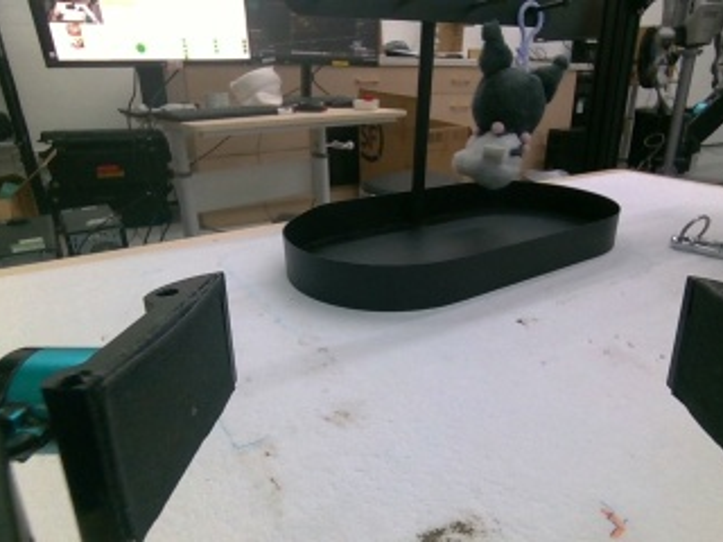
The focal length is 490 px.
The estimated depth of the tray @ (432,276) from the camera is 29 centimetres.
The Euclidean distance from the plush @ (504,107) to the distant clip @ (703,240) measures 20 centimetres.
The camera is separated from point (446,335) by 27 centimetres.
